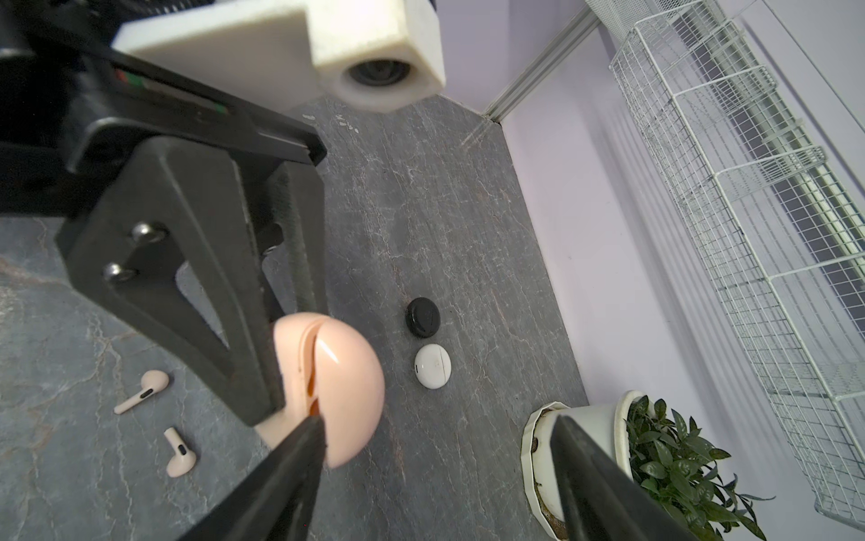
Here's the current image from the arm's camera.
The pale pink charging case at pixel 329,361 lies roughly 1.6 inches from the fingertips.
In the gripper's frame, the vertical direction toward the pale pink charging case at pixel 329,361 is up.
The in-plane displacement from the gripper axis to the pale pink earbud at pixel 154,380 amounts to 8.5 inches to the left and 3.5 inches down.
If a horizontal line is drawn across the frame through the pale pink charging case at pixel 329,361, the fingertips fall below it.
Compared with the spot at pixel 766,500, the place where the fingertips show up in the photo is higher.
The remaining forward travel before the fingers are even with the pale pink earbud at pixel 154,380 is 4.1 inches.
